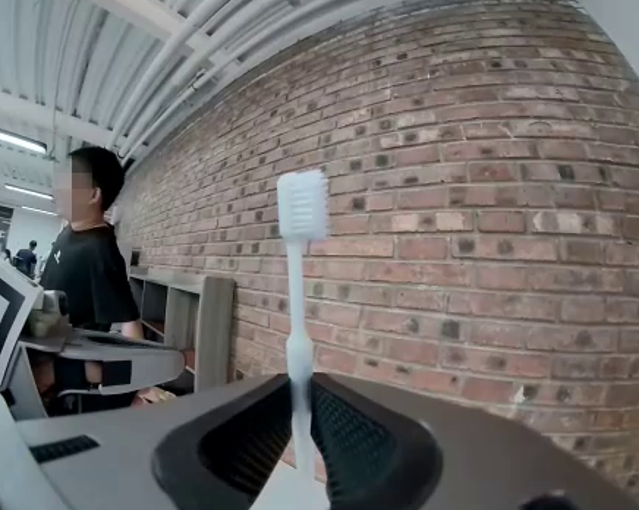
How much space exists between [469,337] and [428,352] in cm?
9.2

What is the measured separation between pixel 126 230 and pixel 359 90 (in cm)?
236.8

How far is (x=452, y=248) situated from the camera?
45.4 cm

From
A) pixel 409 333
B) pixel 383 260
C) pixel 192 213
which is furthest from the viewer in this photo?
pixel 192 213

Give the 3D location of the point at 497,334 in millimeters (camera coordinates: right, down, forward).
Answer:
(365, 155, 375)

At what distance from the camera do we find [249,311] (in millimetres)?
710

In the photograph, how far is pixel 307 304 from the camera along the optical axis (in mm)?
606

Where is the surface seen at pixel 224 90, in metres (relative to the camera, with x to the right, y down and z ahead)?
(-0.582, -1.074, 1.181)

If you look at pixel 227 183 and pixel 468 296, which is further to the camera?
pixel 227 183

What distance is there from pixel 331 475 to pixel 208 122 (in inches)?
62.77

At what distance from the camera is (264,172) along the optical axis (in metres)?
0.80

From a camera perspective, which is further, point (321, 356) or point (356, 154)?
point (356, 154)

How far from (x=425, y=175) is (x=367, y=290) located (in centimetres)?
31.7

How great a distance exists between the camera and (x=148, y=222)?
55.45 inches

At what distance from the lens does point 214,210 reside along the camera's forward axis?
92.3 cm

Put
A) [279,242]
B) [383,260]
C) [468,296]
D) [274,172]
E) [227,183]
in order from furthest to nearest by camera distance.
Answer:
[227,183] > [274,172] > [279,242] > [383,260] > [468,296]

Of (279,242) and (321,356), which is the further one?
(279,242)

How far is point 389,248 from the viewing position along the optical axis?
523 mm

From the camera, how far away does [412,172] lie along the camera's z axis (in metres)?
0.53

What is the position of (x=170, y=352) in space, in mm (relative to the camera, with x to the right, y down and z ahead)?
(-123, 81, 151)

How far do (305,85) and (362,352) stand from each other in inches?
38.51

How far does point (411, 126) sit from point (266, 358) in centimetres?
79.8

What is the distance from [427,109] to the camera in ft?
1.75
